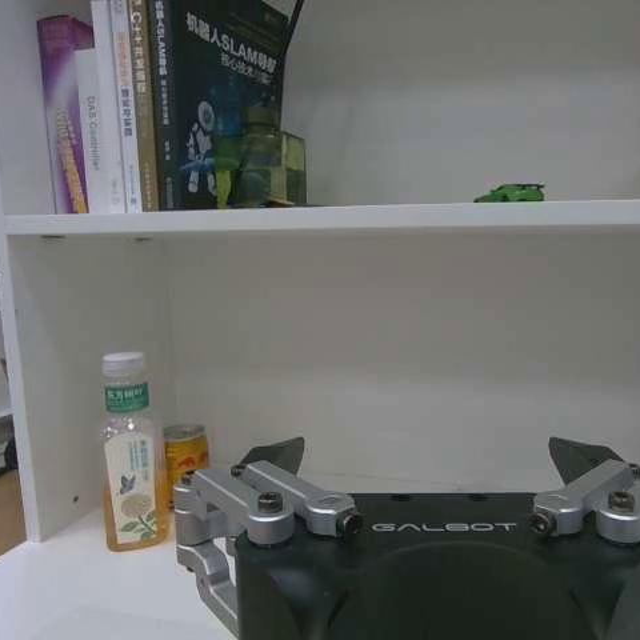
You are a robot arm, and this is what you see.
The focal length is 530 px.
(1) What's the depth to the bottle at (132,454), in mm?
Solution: About 530 millimeters
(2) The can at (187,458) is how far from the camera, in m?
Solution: About 0.616 meters
